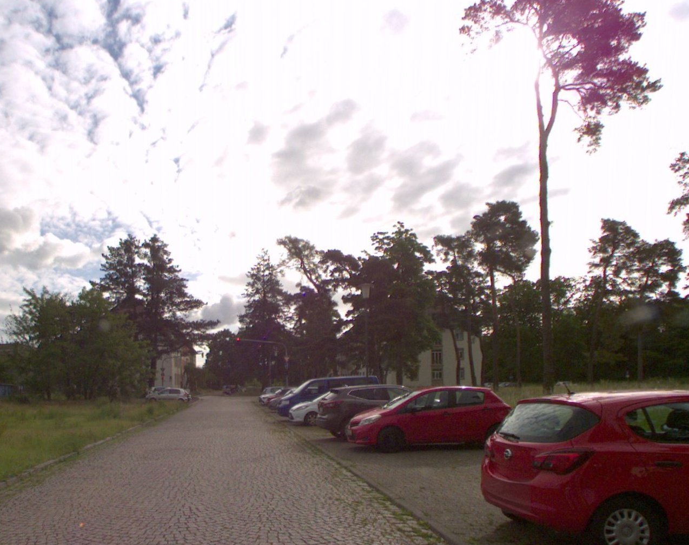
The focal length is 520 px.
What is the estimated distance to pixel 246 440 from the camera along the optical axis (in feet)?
45.9

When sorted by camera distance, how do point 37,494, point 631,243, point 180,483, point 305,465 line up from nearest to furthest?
point 37,494 < point 180,483 < point 305,465 < point 631,243

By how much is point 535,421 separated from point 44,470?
28.1 feet

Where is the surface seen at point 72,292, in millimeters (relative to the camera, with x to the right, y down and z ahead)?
(-23342, 1228, 41888)

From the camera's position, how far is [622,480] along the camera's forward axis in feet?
16.2

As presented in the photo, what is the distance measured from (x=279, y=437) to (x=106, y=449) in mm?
5495

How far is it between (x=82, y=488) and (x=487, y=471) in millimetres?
5667

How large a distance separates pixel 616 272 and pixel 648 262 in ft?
16.0

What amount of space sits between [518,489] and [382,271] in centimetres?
4521

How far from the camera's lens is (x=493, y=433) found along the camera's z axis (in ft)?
20.1

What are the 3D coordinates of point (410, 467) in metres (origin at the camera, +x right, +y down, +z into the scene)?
(1.22, 3.61, 9.93)

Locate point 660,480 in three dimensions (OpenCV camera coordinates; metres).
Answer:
(2.65, 1.80, 5.02)

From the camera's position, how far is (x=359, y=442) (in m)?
12.3

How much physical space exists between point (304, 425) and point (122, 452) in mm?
10353

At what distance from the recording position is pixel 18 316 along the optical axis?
41.1m

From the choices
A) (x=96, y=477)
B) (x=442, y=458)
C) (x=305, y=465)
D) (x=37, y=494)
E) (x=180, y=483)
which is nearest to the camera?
(x=37, y=494)

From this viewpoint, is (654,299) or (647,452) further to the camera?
(654,299)

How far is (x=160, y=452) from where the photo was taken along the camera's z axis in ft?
37.2

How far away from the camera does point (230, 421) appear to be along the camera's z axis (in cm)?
2261

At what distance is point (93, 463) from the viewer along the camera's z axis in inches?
376

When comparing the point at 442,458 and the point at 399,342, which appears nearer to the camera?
the point at 442,458

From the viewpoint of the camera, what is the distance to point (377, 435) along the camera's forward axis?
1239 cm

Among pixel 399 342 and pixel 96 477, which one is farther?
pixel 399 342
